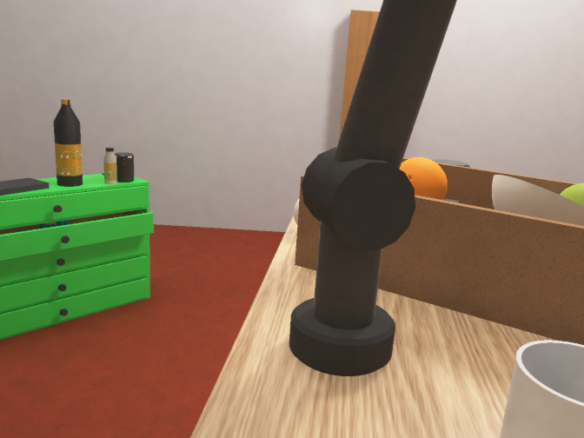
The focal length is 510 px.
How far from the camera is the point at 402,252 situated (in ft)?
1.93

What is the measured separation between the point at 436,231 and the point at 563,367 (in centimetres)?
23.8

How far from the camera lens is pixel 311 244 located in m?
0.66

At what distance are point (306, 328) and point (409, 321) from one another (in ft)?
0.50

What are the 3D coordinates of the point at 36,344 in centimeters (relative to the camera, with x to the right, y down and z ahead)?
(-88.2, 43.6, 180.4)

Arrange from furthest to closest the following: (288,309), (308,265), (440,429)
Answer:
(308,265), (288,309), (440,429)

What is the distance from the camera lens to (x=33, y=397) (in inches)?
59.88

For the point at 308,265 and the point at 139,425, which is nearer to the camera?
the point at 308,265

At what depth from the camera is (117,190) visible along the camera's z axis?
198.7 centimetres

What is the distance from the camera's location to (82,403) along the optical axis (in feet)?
4.94

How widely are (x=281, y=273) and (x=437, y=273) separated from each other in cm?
19.4

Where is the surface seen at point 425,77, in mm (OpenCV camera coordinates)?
(104, -110, 392)

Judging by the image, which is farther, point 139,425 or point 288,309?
point 139,425

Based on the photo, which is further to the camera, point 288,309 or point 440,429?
point 288,309

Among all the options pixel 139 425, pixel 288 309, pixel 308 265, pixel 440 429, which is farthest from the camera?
pixel 139 425

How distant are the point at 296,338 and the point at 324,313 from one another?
3.3 centimetres

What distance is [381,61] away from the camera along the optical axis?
0.39 metres

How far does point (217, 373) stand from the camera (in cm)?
169.1

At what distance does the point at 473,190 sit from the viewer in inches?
31.98

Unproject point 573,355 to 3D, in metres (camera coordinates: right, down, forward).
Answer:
(0.190, 0.092, 0.337)

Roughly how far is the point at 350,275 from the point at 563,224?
23.2 cm

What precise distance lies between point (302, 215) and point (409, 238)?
0.14m

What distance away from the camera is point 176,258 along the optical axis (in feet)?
8.85
